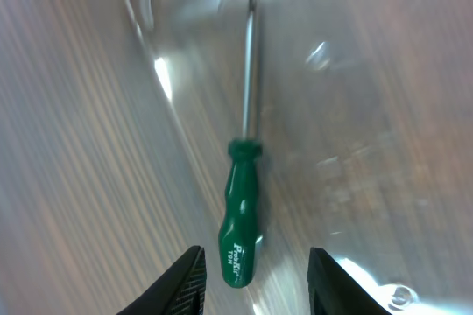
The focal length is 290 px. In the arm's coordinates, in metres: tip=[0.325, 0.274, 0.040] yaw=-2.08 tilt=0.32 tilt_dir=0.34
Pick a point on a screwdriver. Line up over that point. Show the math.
Screwdriver: at (239, 226)
Spot straight below the gripper: (282, 205)
Gap right in the picture ≈ -0.016 m
Gap up in the picture ≈ -0.004 m
Picture right, in the arm's axes = (cos(yaw), sin(yaw)) = (cos(-2.08), sin(-2.08)) = (-0.487, -0.873)
Picture up, in the arm's axes = (-sin(yaw), cos(yaw)) = (0.873, -0.487)
Move = gap right · picture right + gap up · picture up = -0.016 · (-0.487, -0.873) + (-0.004) · (0.873, -0.487) = (0.004, 0.016) m
Goal = tip + move = (0.325, 0.274) + (0.004, 0.016) = (0.329, 0.290) m
Distance to move = √(0.004² + 0.016²) = 0.016 m
Lined up already (within 0.02 m)? 0.016 < 0.02, so yes
